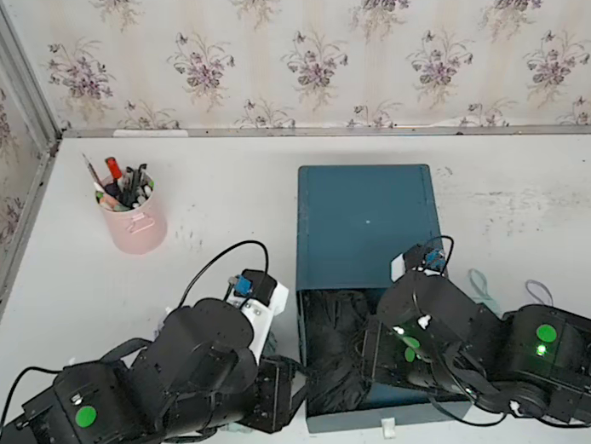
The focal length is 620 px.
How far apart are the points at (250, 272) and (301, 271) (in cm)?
15.5
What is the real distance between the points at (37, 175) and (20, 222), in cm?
10.5
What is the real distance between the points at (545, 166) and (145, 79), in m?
0.78
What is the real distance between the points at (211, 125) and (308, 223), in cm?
53.2
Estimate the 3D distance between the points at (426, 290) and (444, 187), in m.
0.64
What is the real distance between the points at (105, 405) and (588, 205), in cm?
92.0
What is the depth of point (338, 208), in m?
0.83
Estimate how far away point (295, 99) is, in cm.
121.5
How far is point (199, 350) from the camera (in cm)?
48.7
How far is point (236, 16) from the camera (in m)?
1.09
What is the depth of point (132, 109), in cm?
123.0
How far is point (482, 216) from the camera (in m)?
1.11
